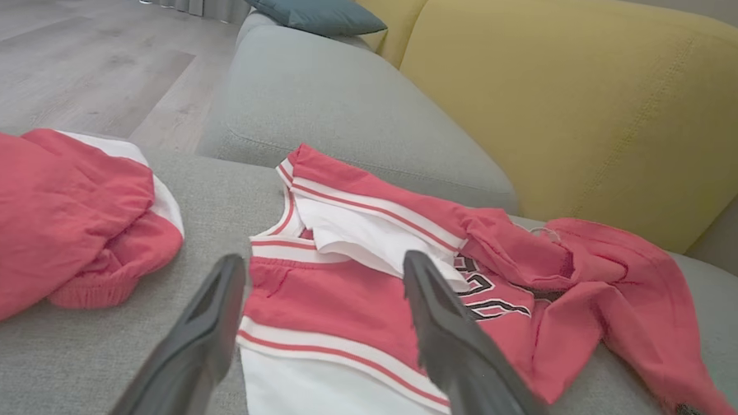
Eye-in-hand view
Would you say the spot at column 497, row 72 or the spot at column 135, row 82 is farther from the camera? spot at column 135, row 82
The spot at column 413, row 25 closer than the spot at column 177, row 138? no
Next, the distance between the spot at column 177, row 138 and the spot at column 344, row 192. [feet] 3.5
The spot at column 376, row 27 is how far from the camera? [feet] 5.7
